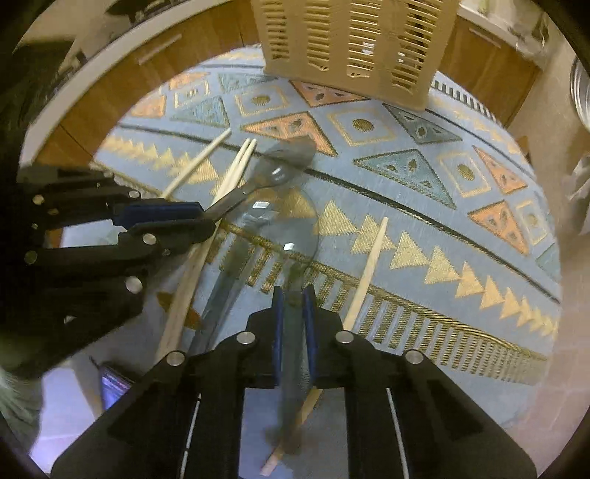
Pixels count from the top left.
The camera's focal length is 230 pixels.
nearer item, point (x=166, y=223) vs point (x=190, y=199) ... point (x=166, y=223)
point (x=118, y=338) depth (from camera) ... 13 centimeters
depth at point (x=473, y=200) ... 14 centimeters
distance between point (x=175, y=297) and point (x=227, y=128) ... 15 centimeters
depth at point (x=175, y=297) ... 14 centimeters
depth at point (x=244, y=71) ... 22 centimeters
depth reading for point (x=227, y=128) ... 18 centimeters
